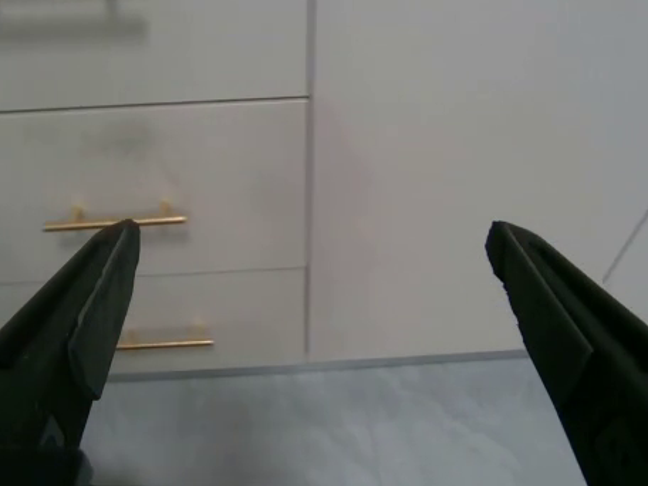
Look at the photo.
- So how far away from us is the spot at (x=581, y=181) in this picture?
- 0.509 meters
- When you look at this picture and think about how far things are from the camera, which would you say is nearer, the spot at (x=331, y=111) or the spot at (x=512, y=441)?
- The spot at (x=331, y=111)
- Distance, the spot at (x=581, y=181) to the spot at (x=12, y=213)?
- 0.597 meters
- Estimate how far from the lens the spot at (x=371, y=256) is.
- 0.556 meters
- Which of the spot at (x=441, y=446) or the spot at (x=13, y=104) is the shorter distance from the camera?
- The spot at (x=13, y=104)
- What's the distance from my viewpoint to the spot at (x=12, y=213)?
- 0.459 meters
